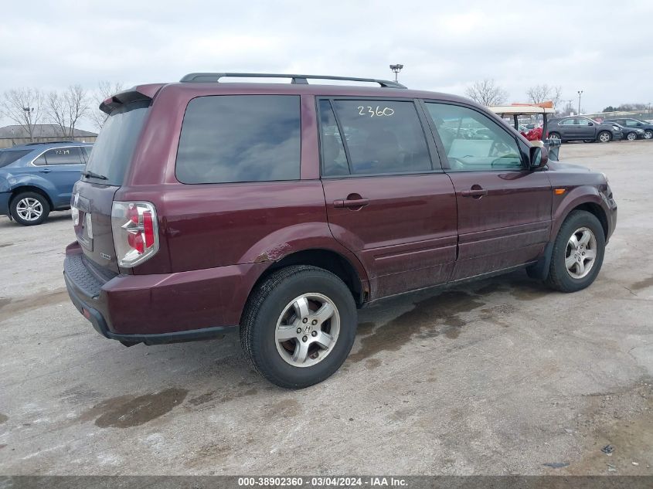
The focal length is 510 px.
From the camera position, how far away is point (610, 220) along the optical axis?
4.93m

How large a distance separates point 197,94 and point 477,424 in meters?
2.45

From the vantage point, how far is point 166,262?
2721 mm

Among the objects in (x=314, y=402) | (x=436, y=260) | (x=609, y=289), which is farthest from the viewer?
(x=609, y=289)

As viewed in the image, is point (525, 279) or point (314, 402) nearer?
point (314, 402)

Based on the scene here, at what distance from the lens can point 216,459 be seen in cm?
258

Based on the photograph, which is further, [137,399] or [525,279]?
[525,279]

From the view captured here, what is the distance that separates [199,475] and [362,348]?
165cm

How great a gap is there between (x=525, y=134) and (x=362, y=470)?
17.9m

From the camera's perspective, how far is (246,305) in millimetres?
3068

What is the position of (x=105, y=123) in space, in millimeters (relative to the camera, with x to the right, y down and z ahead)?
(-1561, -857, 3566)

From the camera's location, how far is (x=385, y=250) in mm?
3461

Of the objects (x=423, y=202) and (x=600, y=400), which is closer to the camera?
(x=600, y=400)

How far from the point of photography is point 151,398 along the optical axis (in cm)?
323

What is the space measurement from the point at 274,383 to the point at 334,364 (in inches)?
16.6

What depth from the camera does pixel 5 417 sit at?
307cm

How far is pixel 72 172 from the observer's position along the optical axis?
10.8 meters

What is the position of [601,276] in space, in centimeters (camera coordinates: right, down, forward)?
(290, 33, 532)

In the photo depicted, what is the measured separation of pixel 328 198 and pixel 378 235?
46cm

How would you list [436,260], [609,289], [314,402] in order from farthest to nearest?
[609,289] → [436,260] → [314,402]

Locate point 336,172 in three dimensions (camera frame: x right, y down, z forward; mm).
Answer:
(65, -469, 3293)

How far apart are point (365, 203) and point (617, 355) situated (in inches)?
80.8

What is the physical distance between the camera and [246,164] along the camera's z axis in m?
2.99
